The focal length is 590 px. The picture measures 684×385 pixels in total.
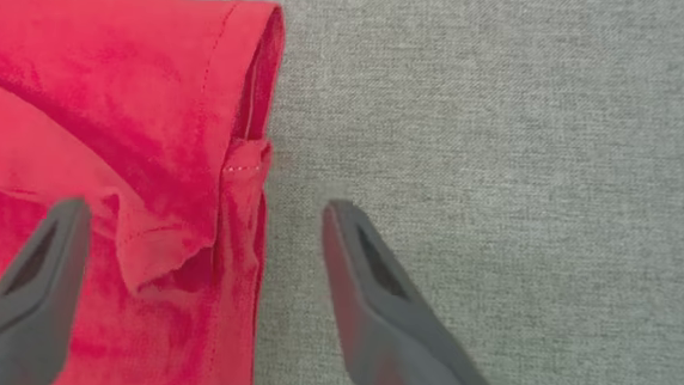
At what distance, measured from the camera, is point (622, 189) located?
191mm

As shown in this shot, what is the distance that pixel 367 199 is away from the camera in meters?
0.186

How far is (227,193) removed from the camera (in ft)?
0.526

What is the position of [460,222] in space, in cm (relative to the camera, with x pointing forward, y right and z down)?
(18.7, 3.3, 0.8)

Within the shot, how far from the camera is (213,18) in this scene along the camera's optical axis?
0.528 feet

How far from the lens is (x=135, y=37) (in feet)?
0.523

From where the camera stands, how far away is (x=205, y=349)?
167mm

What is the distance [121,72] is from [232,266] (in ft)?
0.209

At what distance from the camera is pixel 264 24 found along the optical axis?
0.533ft

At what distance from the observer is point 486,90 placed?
193 mm

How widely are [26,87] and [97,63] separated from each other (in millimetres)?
25

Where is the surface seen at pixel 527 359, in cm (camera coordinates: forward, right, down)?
(18.4, 4.9, 4.5)

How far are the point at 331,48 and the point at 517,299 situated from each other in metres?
0.091

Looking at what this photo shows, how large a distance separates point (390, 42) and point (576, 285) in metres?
0.087

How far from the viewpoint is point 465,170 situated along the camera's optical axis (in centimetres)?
18.9

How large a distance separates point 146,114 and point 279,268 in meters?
0.061

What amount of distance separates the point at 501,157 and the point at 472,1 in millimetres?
51

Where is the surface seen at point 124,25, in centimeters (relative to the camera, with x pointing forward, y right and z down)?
(16.0, -6.2, -4.8)
